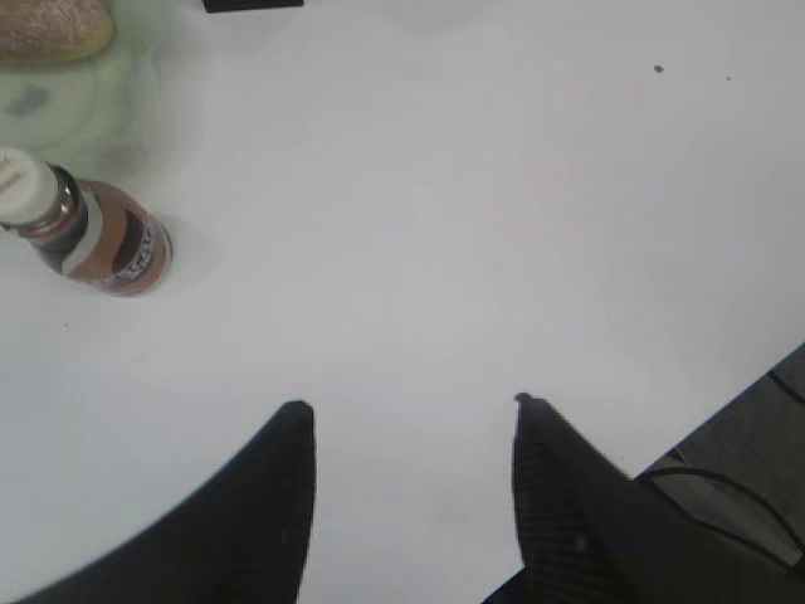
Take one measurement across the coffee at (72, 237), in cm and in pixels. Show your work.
Physical span ≈ 5.2 cm
Edge pixels: (58, 273), (94, 182)
Span in pixels = sqrt((94 - 58)^2 + (273 - 182)^2) = 98 px
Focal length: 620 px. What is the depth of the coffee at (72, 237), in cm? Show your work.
Distance from the camera = focal length * physical span / span in pixels = 620 * 5.2 / 98 = 32.9 cm
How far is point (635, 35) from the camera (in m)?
0.484
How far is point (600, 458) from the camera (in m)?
0.095
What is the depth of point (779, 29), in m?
0.498
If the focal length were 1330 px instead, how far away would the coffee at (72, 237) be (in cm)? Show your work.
Distance from the camera = focal length * physical span / span in pixels = 1330 * 5.2 / 98 = 70.6 cm
